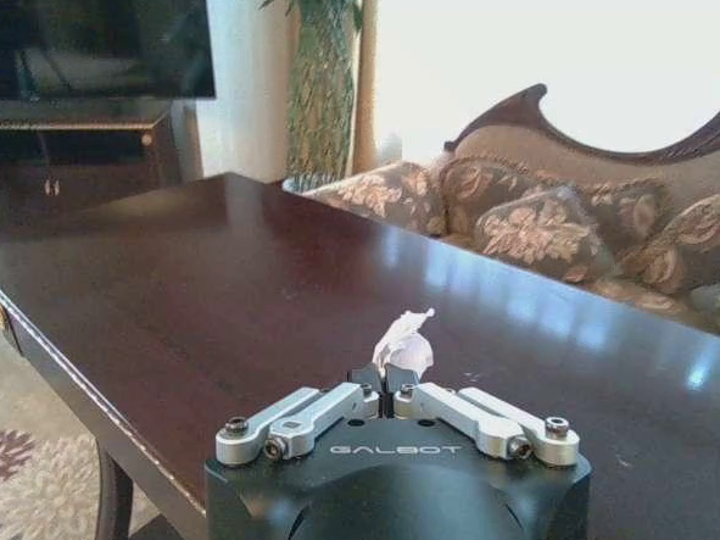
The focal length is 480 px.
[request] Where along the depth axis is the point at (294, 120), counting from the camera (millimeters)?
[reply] 2207 millimeters
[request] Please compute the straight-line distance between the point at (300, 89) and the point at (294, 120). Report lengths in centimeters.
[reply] 14.0 centimeters
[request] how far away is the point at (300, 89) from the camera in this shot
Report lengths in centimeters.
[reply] 214.2 centimeters
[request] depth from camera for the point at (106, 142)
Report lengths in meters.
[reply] 2.181 meters
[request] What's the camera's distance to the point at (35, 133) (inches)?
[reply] 83.1 inches
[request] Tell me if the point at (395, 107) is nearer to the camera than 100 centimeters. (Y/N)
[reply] N
